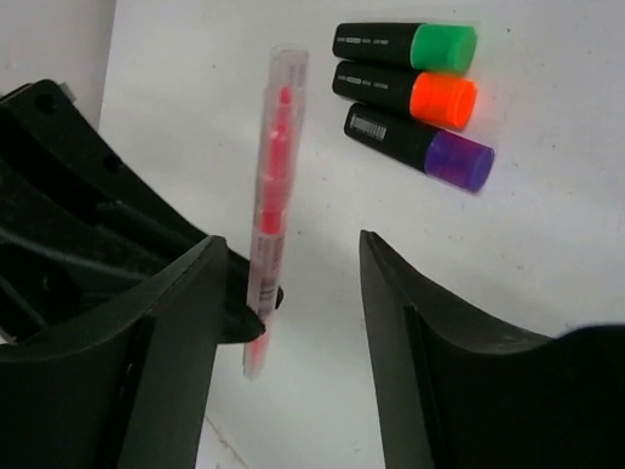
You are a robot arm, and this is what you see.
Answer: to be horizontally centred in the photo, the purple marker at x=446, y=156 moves left.
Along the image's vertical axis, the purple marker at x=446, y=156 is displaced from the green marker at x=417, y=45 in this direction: down.
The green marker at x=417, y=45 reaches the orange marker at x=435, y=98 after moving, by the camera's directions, 0.8 centimetres right, 3.2 centimetres down and 1.0 centimetres back.
